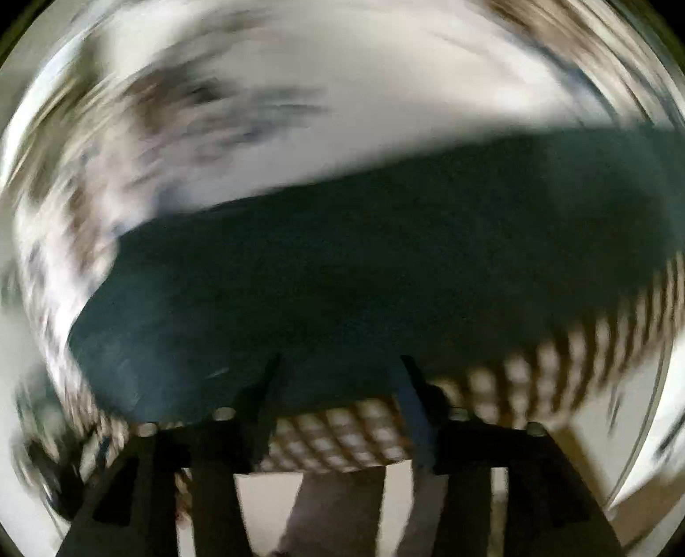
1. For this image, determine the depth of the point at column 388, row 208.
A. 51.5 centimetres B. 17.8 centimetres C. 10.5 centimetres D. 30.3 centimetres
B
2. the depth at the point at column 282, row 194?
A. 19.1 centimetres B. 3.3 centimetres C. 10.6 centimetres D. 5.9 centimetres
A
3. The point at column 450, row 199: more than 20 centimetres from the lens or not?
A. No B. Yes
A
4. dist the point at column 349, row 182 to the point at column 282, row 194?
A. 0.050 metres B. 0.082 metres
A
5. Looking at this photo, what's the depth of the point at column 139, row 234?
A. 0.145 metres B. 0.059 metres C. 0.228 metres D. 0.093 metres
C
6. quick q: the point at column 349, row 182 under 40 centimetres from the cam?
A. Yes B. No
A
